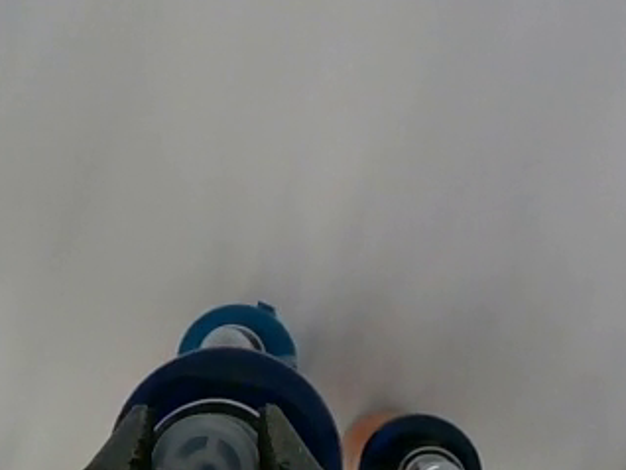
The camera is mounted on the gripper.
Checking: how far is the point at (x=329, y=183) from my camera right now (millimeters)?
505 mm

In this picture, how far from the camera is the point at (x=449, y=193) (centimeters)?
50.6 cm

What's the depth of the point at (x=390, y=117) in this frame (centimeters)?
51.6 cm

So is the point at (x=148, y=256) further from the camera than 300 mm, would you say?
yes

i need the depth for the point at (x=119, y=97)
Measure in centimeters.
51.3 cm

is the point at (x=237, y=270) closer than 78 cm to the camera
yes

